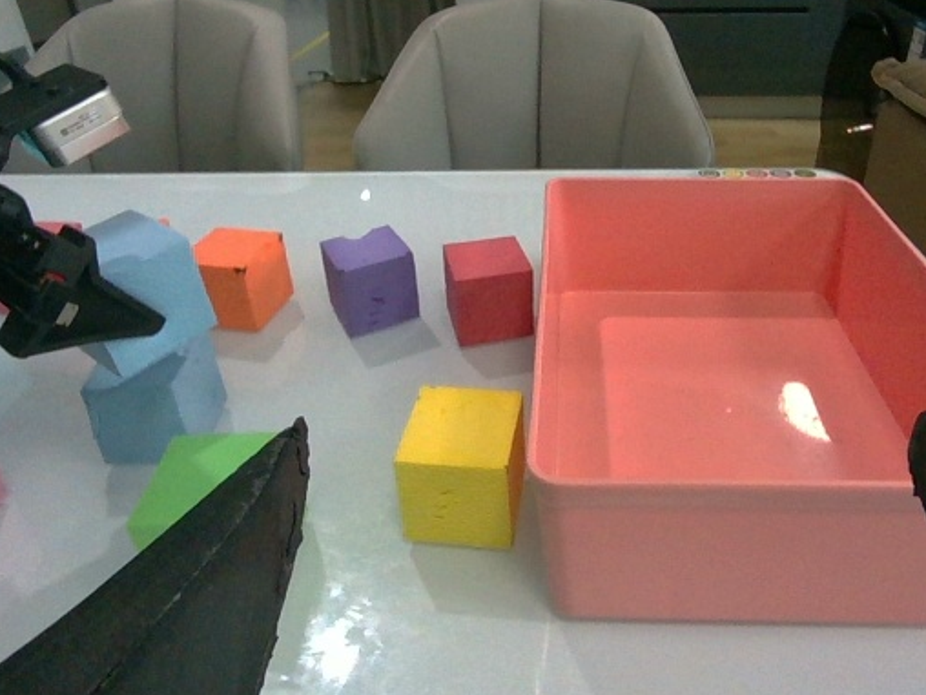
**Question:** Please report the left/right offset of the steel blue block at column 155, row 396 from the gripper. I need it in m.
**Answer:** My estimate is 0.228 m to the left.

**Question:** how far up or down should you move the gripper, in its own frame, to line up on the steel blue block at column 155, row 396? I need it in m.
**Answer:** Shift 0.211 m down.

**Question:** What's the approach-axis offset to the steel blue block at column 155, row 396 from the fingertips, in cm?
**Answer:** I'd say 26.1 cm.

